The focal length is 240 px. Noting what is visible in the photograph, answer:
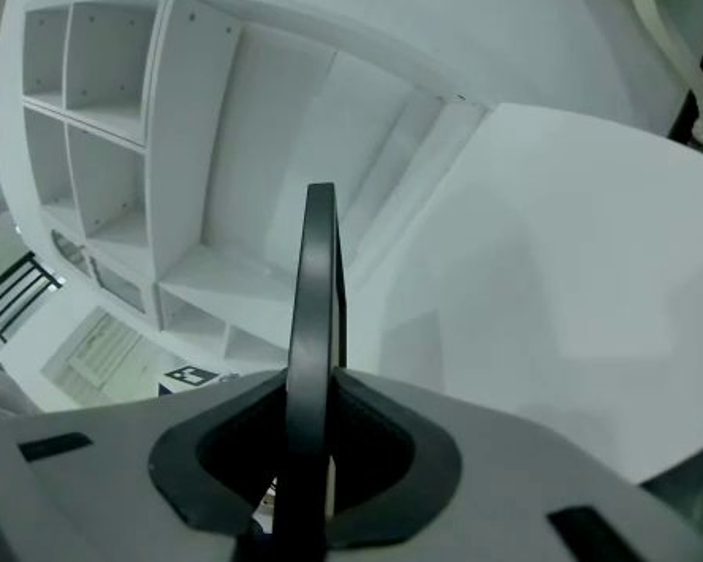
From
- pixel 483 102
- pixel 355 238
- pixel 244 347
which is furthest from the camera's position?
pixel 244 347

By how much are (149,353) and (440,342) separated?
3.90 meters

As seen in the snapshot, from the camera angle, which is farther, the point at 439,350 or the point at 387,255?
the point at 387,255

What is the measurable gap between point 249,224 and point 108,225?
20.29 inches

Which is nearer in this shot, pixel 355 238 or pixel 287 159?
pixel 287 159

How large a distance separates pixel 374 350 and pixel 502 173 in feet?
0.93

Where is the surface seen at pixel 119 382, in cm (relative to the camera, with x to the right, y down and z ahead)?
(-281.7, 140.6, 210.0)

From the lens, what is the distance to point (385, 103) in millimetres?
464

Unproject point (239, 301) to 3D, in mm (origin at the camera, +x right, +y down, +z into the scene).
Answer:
(-337, 69, 680)

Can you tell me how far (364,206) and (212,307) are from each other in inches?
20.42

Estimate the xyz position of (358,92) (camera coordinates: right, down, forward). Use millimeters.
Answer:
(30, -427, 451)

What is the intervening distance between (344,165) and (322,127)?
0.11 metres

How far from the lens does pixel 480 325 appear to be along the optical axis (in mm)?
198

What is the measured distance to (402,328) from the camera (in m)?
0.31

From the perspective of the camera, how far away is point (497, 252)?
8.16 inches

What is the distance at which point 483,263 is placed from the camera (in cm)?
22.1

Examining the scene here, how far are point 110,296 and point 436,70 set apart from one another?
118.4 cm

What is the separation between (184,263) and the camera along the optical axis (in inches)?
25.60

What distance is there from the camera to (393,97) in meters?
0.45

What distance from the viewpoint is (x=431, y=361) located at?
237mm

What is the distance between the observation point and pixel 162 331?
731 mm

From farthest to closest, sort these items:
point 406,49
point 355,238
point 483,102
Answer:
point 355,238 > point 483,102 > point 406,49

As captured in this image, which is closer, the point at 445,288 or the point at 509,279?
the point at 509,279
